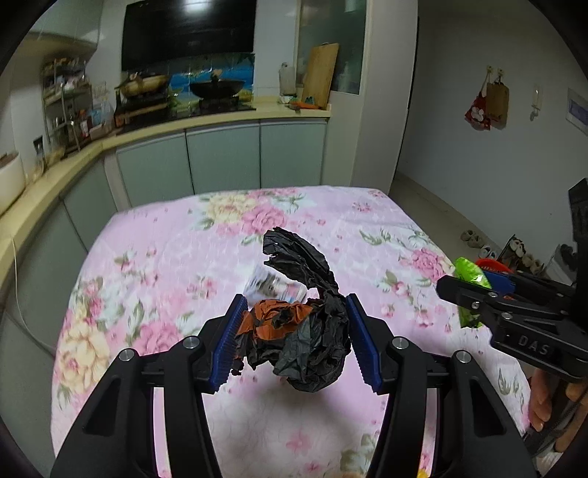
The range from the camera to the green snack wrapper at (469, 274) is 12.6 cm.
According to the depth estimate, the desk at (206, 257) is 32.5 cm from the camera.
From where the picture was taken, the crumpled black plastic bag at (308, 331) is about 10.0 cm away.
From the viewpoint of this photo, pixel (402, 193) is 211.2 cm away.
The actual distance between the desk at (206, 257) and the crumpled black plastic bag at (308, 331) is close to 26.5 cm.
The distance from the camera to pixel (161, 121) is 86.8 cm.
